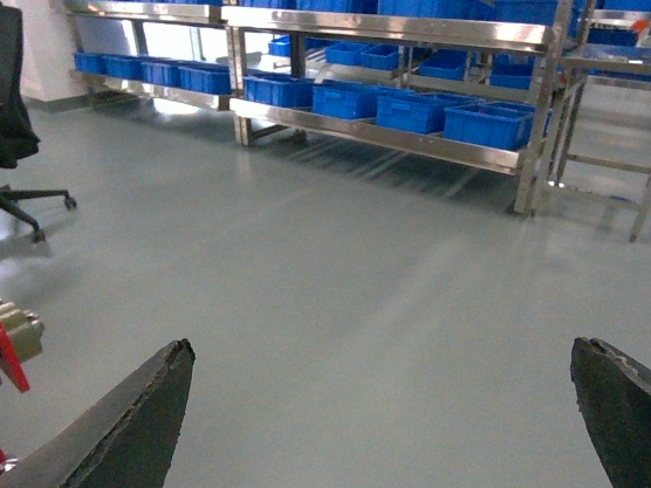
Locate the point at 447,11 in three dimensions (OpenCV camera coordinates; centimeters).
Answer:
(58.7, -111.9, 226.0)

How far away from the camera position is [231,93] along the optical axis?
3.252 m

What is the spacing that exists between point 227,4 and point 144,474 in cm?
328.8

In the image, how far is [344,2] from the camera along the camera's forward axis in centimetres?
238.0

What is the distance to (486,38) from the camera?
2.055 m

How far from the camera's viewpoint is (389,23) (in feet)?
7.468

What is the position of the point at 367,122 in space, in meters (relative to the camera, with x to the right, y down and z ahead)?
(0.231, -0.673, 2.619)

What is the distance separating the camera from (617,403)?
0.084 m

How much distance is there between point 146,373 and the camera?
0.085 metres

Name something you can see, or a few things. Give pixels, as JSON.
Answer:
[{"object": "bottom shelf", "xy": [401, 138]}]

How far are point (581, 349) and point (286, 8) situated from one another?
2.885 metres

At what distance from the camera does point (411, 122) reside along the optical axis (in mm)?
2477

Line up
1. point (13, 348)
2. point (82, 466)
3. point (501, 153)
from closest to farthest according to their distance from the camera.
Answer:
point (82, 466) < point (13, 348) < point (501, 153)

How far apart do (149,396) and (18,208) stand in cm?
259.6

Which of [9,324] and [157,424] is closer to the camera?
[157,424]

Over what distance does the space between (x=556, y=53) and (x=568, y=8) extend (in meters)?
0.173

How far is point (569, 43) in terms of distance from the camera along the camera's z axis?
229.3 cm

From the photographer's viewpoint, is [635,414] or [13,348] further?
[13,348]
